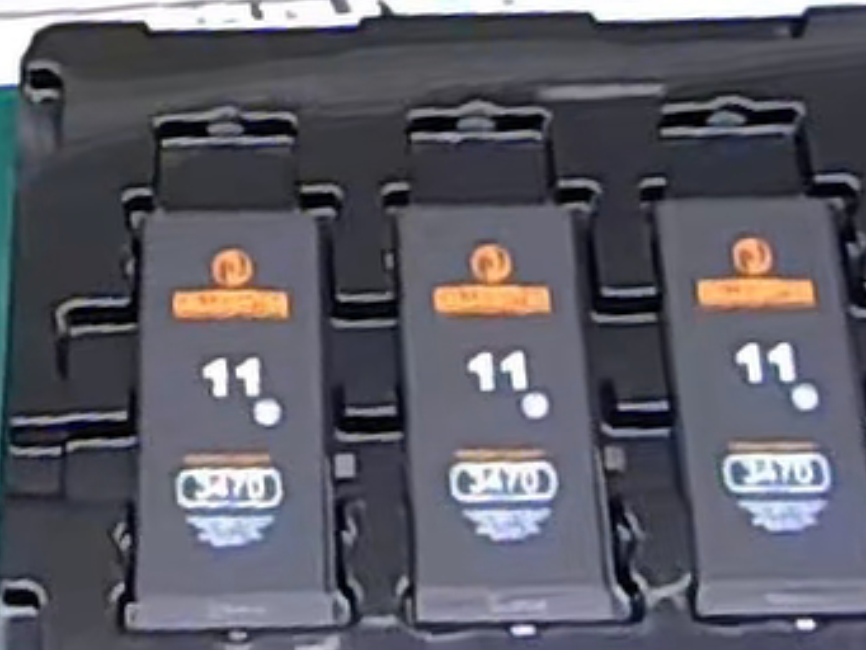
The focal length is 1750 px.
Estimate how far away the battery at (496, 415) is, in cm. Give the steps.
Edge pixels: (495, 204), (517, 628)
Physical size ≈ 9.8 cm
Apparent size = sqrt((517 - 495)^2 + (628 - 204)^2) = 425 px
Depth = focal length * physical size / apparent size = 1750 * 9.8 / 425 = 40.4 cm
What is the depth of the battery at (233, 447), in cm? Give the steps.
Edge pixels: (235, 210), (233, 633)
Physical size ≈ 9.8 cm
Apparent size = sqrt((235 - 233)^2 + (633 - 210)^2) = 423 px
Depth = focal length * physical size / apparent size = 1750 * 9.8 / 423 = 40.5 cm
